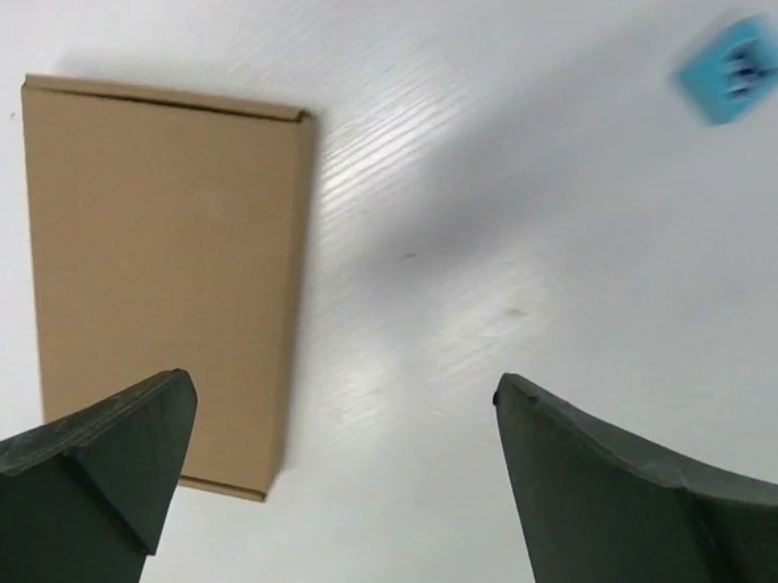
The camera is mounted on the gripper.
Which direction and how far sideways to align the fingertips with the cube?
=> It's 15.1cm right.
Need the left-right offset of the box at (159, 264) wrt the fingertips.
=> Close to 9.4cm left.
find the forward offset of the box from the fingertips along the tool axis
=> 9.8cm more.
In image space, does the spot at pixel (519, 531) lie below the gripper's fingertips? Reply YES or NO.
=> YES.
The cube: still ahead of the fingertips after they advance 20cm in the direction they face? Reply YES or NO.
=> NO
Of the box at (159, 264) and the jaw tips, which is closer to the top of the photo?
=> The box at (159, 264) is closer to the top edge than the jaw tips.
